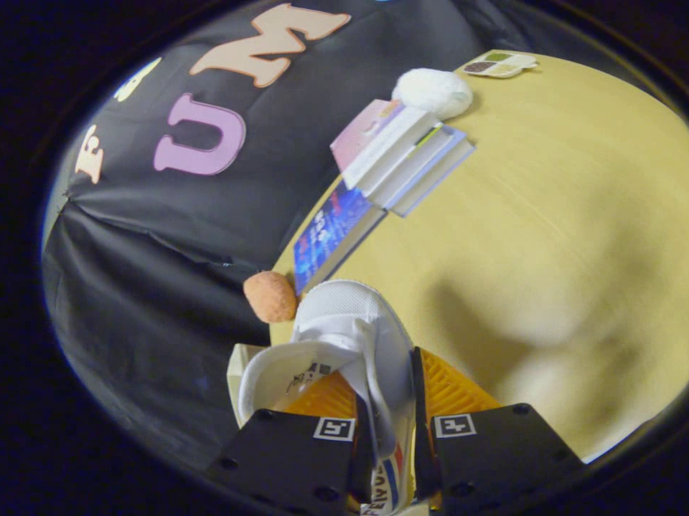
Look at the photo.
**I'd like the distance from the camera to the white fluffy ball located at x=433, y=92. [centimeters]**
26cm

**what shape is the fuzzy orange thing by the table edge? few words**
roughly round, like a ball

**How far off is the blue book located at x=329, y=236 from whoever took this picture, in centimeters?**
44cm

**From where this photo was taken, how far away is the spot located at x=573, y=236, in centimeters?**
14cm

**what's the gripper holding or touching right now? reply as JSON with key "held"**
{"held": "white shoe"}

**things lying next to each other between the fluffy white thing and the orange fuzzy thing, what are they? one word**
books

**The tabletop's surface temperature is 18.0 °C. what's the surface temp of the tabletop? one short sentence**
The tabletop's surface temperature is 18.0 °C.

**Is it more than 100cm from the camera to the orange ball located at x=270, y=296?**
No

